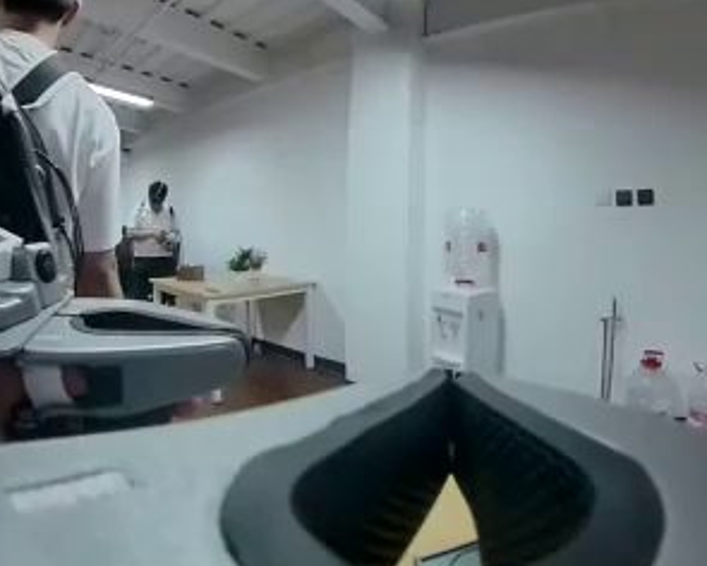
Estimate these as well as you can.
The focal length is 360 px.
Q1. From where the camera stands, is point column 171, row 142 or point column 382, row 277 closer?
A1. point column 382, row 277

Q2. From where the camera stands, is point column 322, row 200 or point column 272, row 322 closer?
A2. point column 322, row 200

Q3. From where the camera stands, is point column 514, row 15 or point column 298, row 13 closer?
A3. point column 514, row 15

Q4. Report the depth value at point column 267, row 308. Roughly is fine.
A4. 349 cm

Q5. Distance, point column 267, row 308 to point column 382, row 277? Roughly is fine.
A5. 157 cm

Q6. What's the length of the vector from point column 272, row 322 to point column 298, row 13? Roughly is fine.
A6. 268 cm

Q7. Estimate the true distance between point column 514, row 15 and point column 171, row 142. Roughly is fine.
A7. 447 cm

